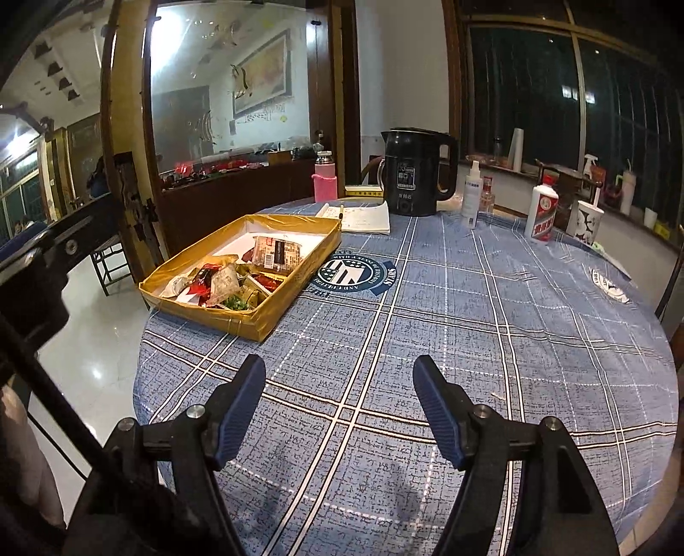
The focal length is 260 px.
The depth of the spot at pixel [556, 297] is 0.33 m.
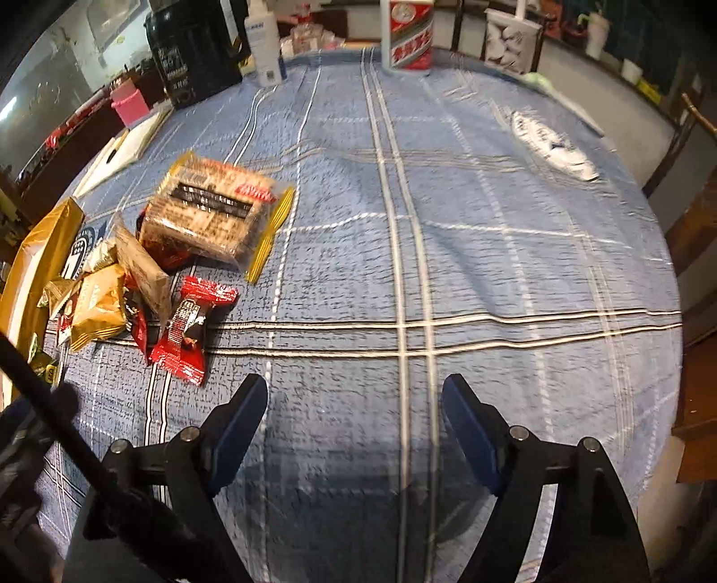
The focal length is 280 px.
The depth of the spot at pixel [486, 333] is 0.14 m.
